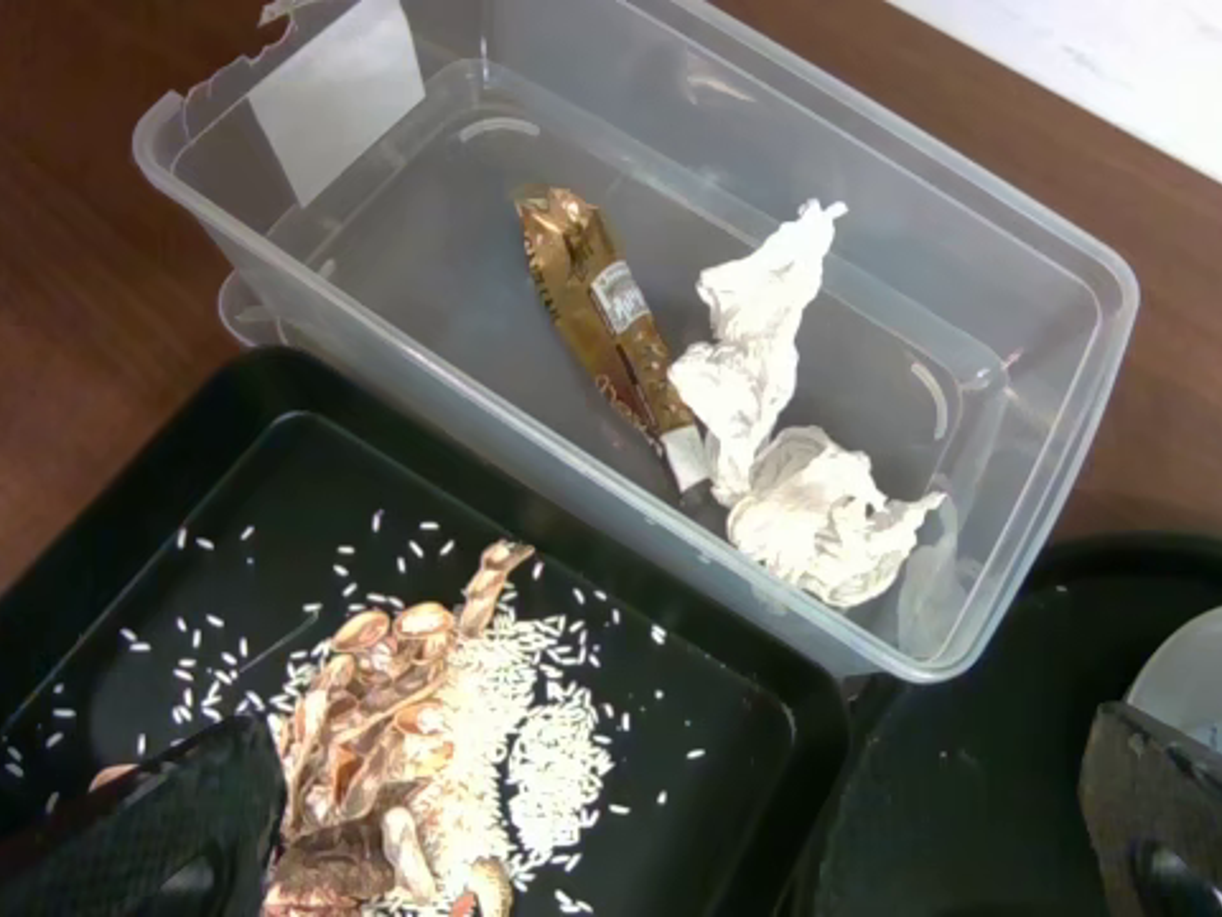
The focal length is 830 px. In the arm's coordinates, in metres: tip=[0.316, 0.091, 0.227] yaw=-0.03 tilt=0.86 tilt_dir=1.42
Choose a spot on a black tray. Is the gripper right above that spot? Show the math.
Black tray: pixel (288, 459)
Going straight down, the gripper lands at: (594, 785)
Gap right in the picture ≈ -0.131 m
Gap up in the picture ≈ 0.121 m
Picture right, in the arm's axes = (cos(yaw), sin(yaw)) = (cos(-0.03), sin(-0.03)) = (1.000, -0.030)
Picture up, in the arm's axes = (-sin(yaw), cos(yaw)) = (0.030, 1.000)
Move = gap right × picture right + gap up × picture up = -0.131 × (1.000, -0.030) + 0.121 × (0.030, 1.000) = (-0.127, 0.125) m
Goal = tip + move = (0.316, 0.091) + (-0.127, 0.125) = (0.189, 0.216) m
Distance to move = √((-0.127)² + 0.125²) = 0.178 m
Lined up (within 0.02 m)? 0.178 ≥ 0.02, so no
